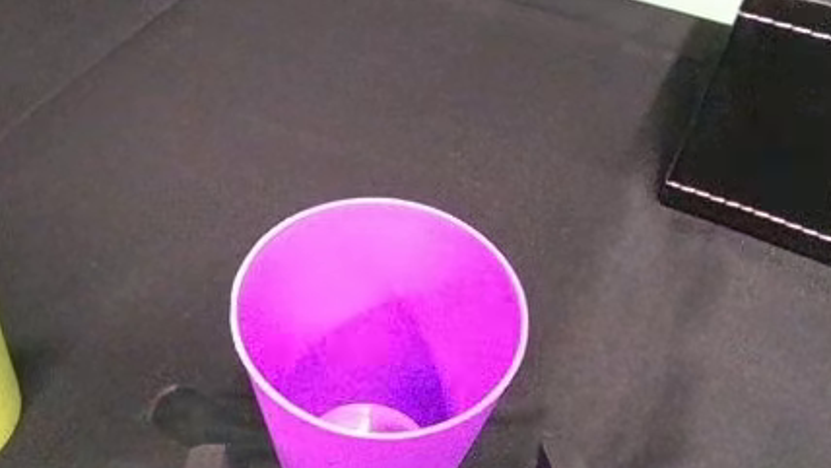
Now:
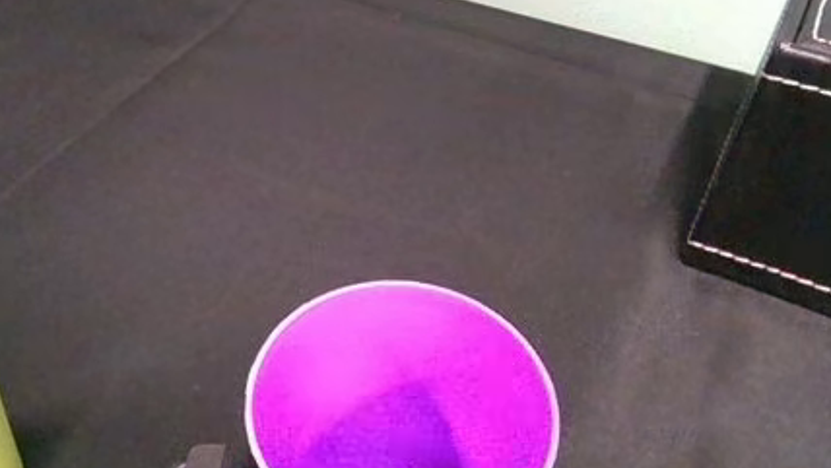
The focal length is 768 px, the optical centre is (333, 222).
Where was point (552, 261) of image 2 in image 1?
[534, 200]
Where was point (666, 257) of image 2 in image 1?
[645, 197]
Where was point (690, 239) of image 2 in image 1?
[668, 180]
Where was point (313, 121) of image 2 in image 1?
[303, 67]
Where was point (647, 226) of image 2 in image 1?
[628, 167]
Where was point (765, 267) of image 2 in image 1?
[740, 206]
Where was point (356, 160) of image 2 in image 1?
[344, 104]
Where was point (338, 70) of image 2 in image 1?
[329, 19]
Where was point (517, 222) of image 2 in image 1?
[501, 164]
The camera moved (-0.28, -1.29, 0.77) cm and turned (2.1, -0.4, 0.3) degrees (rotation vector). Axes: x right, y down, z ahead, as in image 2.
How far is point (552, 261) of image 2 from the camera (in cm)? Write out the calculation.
Match in image 1: (534, 200)
Lens distortion: small
Without the rotation = (534, 200) rotated by (-2.1, 0.4, -0.3) degrees = (540, 227)
Shift in y = 227 - 261 = -34 px
Pixels from centre = 227 - 222 = 5 px
Depth = (focal length * move down - pixels from centre * move ahead) / shift = (768 * (-1.29) - 5 * 0.77) / (-34) = (-990.72 - 3.85) / (-34) = -994.57 / (-34) = 29.3 cm
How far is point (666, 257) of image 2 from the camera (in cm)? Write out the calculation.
Match in image 1: (645, 197)
Lens distortion: small
Without the rotation = (645, 197) rotated by (-2.1, 0.4, -0.3) degrees = (651, 223)
Shift in y = 223 - 257 = -34 px
Pixels from centre = 223 - 222 = 1 px
Depth = (focal length * move down - pixels from centre * move ahead) / shift = (768 * (-1.29) - 1 * 0.77) / (-34) = (-990.72 - 0.77) / (-34) = -991.49 / (-34) = 29.2 cm
